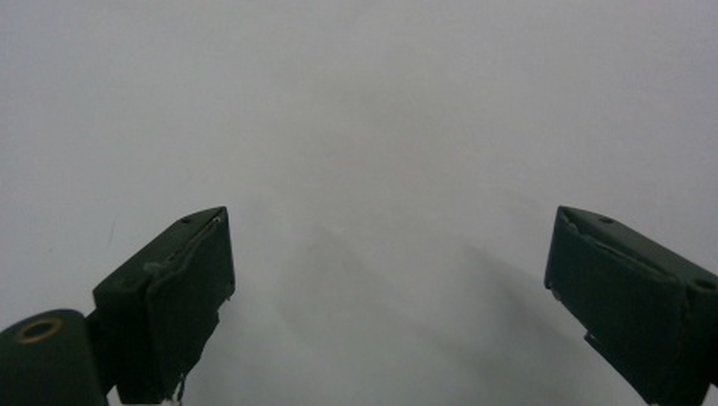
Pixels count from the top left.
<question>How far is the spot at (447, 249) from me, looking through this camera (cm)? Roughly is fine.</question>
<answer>roughly 12 centimeters</answer>
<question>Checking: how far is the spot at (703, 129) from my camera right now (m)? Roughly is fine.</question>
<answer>roughly 0.14 meters</answer>
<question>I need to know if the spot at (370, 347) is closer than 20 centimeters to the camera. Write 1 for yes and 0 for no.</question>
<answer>1</answer>
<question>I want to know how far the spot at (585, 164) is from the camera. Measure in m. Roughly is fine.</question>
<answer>roughly 0.13 meters</answer>
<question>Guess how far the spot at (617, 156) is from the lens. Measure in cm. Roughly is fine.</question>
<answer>roughly 13 centimeters</answer>
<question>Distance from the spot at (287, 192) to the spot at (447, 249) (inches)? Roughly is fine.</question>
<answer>roughly 2 inches</answer>
